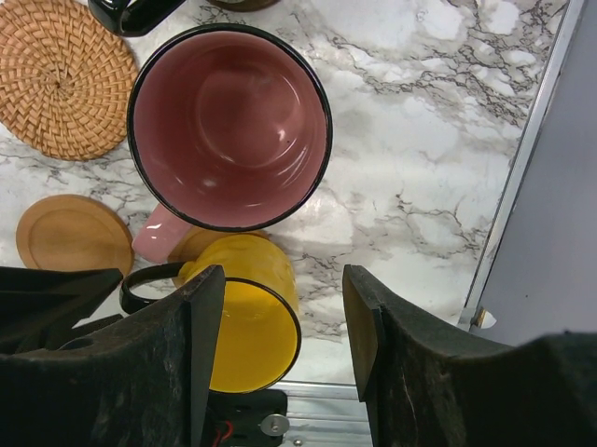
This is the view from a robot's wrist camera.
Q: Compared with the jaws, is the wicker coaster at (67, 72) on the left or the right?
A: left
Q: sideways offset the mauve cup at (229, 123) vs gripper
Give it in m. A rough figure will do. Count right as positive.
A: -0.04
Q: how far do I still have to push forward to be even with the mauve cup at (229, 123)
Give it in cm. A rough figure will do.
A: 14
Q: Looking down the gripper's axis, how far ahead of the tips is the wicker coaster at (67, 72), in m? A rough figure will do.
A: 0.16
